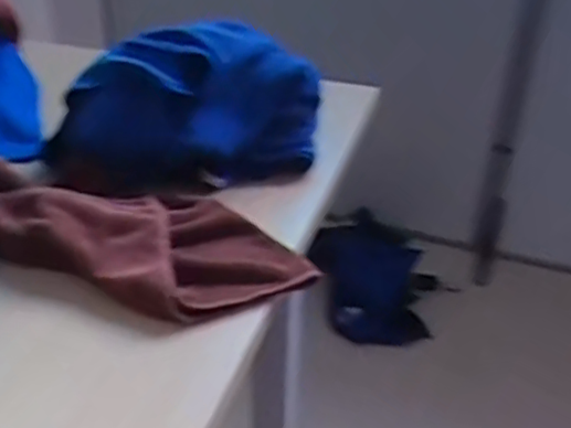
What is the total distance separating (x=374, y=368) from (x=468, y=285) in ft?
1.826

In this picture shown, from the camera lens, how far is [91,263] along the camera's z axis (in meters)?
0.632

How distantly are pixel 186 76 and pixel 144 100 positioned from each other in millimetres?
53

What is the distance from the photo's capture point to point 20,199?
674 millimetres

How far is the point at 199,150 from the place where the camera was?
756mm

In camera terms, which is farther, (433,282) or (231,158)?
(433,282)

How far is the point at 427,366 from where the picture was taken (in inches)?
63.45

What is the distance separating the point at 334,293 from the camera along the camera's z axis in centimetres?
183.2

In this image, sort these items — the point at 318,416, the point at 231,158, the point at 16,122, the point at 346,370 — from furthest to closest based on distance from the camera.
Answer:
the point at 346,370
the point at 318,416
the point at 16,122
the point at 231,158

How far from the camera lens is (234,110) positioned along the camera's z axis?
0.762 metres

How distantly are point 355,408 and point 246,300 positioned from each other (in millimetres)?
893

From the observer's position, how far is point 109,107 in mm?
780

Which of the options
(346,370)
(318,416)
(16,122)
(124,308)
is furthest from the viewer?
(346,370)

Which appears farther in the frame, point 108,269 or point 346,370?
point 346,370

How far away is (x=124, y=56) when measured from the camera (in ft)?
2.546

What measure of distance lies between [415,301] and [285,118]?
1256mm

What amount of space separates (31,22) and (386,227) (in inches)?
56.46

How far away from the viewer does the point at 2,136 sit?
33.50 inches

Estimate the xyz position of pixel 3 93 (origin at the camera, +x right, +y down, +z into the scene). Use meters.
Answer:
(-0.340, -0.146, 0.864)

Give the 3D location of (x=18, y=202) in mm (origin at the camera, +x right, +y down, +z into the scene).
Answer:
(-250, -11, 670)

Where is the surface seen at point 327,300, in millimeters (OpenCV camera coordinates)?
(105, 217, 1821)

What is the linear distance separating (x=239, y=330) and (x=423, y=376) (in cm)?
111.5

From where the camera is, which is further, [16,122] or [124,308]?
[16,122]
